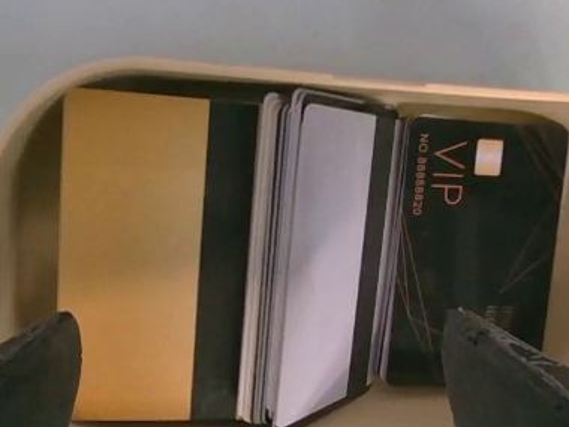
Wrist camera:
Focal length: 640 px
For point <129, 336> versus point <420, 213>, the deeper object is point <420, 213>.
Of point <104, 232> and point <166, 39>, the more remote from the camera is point <166, 39>.
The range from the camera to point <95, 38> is 189 millimetres.
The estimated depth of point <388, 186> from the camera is 196 millimetres.
